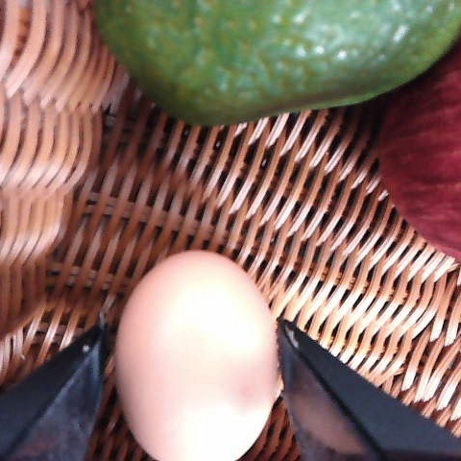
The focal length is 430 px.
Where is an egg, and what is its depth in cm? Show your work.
Location: (195, 356)
Edges: (115, 355), (278, 355)
Span in the image = 278 - 115 = 163 px
Actual span ≈ 4.2 cm
Depth = focal length × actual span / span in the image = 430 × 4.2 / 163 = 11.1 cm
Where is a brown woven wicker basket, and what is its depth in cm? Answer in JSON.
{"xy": [195, 202], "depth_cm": 13.2}
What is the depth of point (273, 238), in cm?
14.1
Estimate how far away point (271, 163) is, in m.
0.133
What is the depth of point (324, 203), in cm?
13.9
